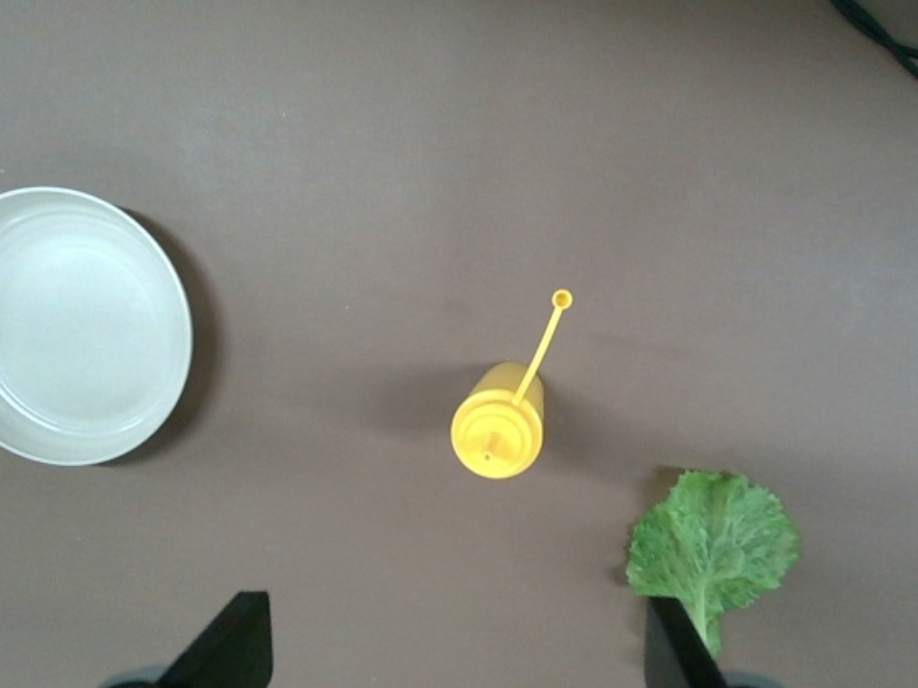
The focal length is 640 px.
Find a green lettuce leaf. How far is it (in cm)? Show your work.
Position in the image: (718, 544)
Endpoints: (660, 504), (761, 593)
Size in the image = sqrt((761 - 660)^2 + (593 - 504)^2) = 135 px
True size: about 9.9 cm
Depth = focal length * true size / size in the image = 640 * 9.9 / 135 = 46.9 cm
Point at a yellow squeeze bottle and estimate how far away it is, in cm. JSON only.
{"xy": [496, 428], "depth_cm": 31.7}
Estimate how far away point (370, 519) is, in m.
0.489
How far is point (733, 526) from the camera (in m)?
0.458
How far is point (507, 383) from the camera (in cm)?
36.5
